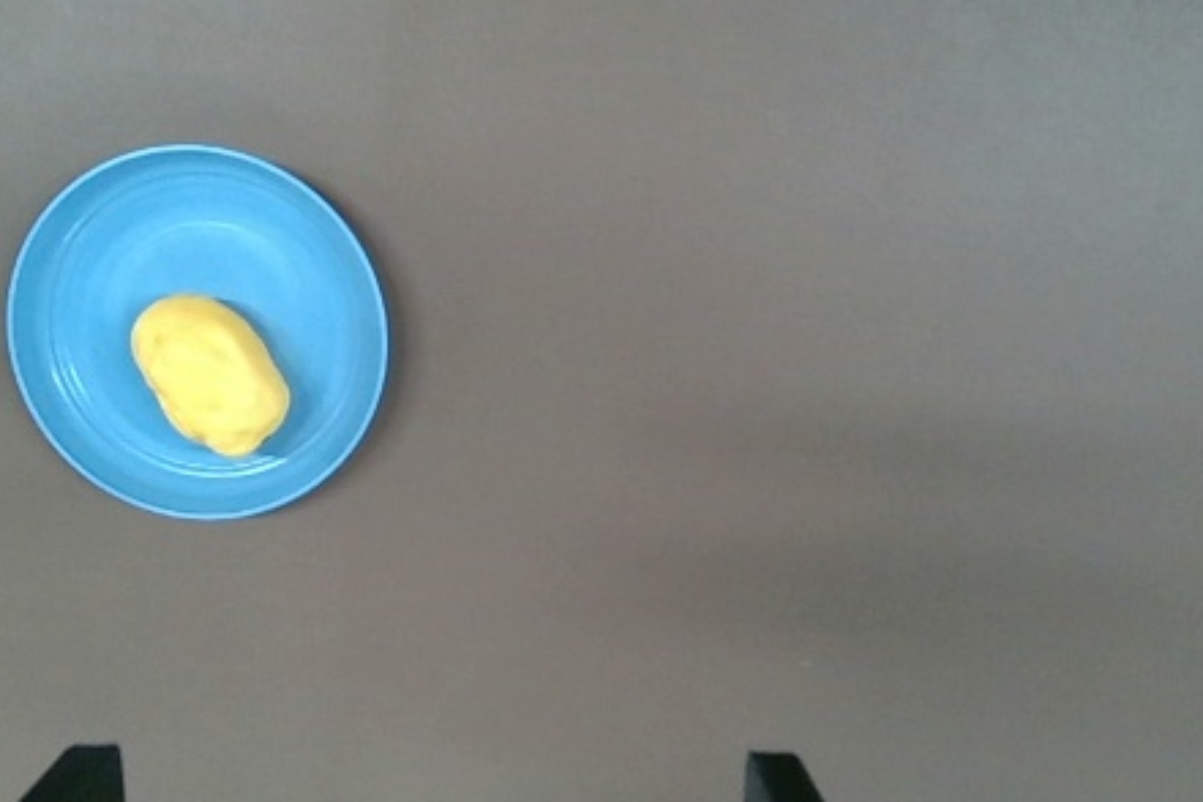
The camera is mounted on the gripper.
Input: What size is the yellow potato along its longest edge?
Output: I'd put the yellow potato at 90 millimeters.
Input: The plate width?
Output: Around 198 millimeters across.
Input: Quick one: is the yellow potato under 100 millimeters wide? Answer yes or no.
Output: yes
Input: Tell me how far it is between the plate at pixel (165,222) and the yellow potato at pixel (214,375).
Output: 91 millimeters
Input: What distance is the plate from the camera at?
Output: 552 millimeters from the camera.
